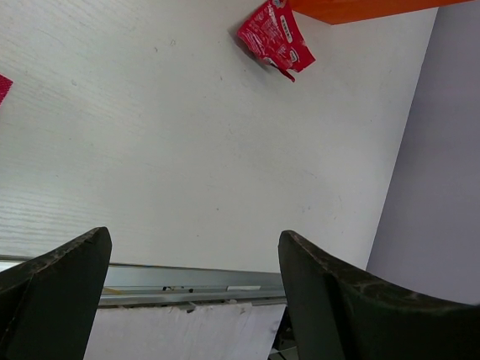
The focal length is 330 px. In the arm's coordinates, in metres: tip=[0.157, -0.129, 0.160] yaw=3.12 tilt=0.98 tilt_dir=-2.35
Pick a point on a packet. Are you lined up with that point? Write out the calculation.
Packet: pixel (271, 34)
Going straight down, the gripper lands at: (61, 187)
Gap right in the image ≈ 0.233 m
Gap up in the image ≈ 0.140 m
Image right, in the arm's axes = (cos(yaw), sin(yaw)) = (cos(3.12), sin(3.12)) = (-1.000, 0.022)
Image up, in the arm's axes = (-sin(yaw), cos(yaw)) = (-0.022, -1.000)
Move = gap right × image right + gap up × image up = 0.233 × (-1.000, 0.022) + 0.140 × (-0.022, -1.000) = (-0.236, -0.135) m
Goal = tip + move = (0.157, -0.129) + (-0.236, -0.135) = (-0.079, -0.264) m
Length of the move = √((-0.236)² + (-0.135)²) = 0.272 m
Lined up (within 0.02 m)? 0.272 ≥ 0.02, so no
